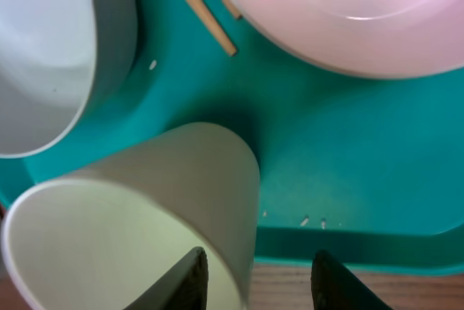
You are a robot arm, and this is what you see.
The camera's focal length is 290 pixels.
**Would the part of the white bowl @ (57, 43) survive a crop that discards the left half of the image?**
No

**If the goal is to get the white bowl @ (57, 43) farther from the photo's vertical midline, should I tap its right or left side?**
Right

